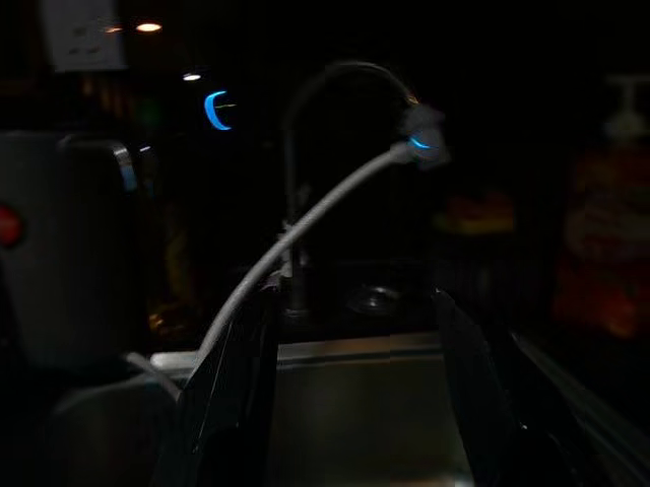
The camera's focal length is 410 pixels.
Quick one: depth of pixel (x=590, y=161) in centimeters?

Around 42.2 cm

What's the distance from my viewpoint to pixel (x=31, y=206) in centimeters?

Around 36.1 cm

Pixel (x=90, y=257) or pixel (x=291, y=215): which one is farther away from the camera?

Pixel (x=291, y=215)

